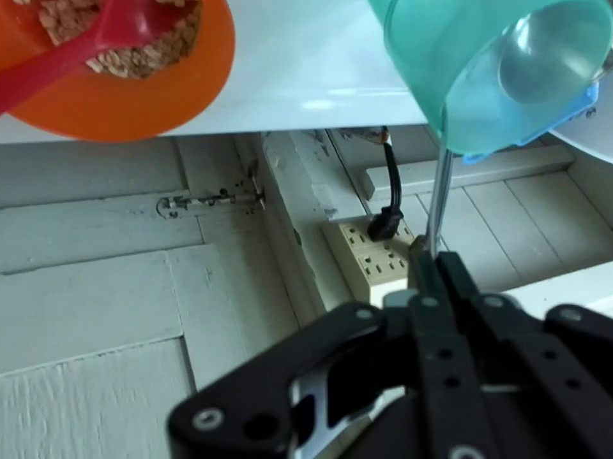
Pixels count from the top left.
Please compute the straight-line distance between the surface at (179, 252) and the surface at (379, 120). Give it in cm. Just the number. 27
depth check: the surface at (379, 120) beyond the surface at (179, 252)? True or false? False
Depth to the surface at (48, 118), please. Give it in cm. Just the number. 25
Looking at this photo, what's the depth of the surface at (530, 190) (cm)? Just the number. 72
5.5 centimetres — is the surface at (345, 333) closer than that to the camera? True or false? False
